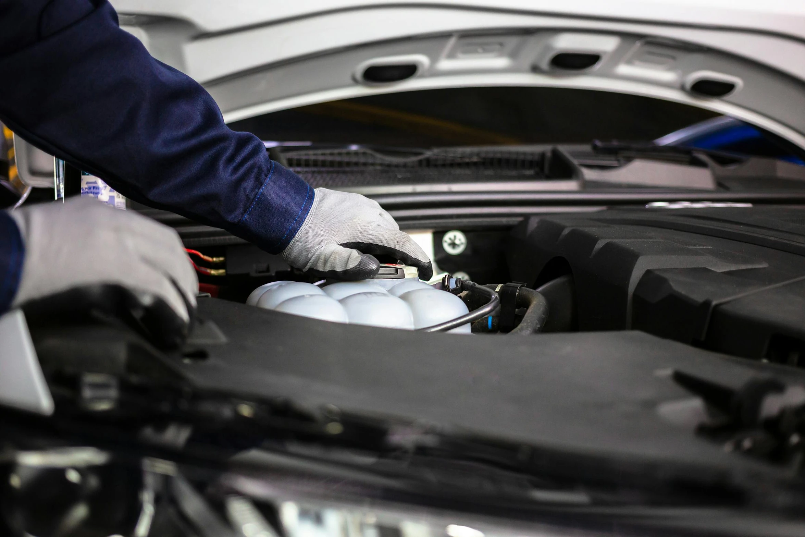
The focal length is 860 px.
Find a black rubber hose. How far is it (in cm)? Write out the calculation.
Position in the image: (470, 315)
Edges: (420, 331), (493, 291)
Size in the image = sqrt((493 - 420)**2 + (331 - 291)**2) = 83 px
Real size ~ 9.7 cm
Distance = focal length * real size / size in the image = 860 * 9.7 / 83 = 100.5 cm
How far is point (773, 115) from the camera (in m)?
1.60
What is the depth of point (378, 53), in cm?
138.6
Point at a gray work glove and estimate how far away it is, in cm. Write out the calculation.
Position in the image: (106, 267)
Edges: (11, 216), (195, 303)
Size in the image = sqrt((195 - 11)**2 + (303 - 216)**2) = 204 px
Real size ~ 18.0 cm
Distance = focal length * real size / size in the image = 860 * 18.0 / 204 = 75.9 cm
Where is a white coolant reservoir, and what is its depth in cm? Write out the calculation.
Position in the image: (367, 300)
Edges: (249, 295), (465, 307)
Size in the image = sqrt((465 - 249)**2 + (307 - 295)**2) = 216 px
Real size ~ 25.1 cm
Distance = focal length * real size / size in the image = 860 * 25.1 / 216 = 99.9 cm
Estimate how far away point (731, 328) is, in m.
0.87
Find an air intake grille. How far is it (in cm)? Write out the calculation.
Position in the image: (414, 167)
Edges: (288, 167), (544, 164)
Size in the image = sqrt((544 - 288)**2 + (167 - 164)**2) = 256 px
Real size ~ 44.6 cm
Distance = focal length * real size / size in the image = 860 * 44.6 / 256 = 149.8 cm
